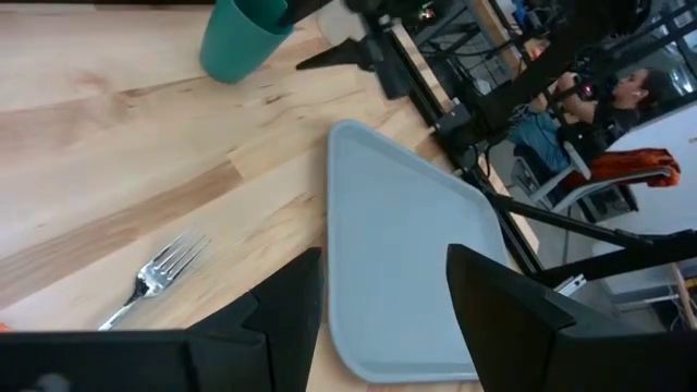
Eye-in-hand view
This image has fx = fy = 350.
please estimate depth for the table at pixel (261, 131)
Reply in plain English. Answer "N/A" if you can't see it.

I'd say 17.2 inches.

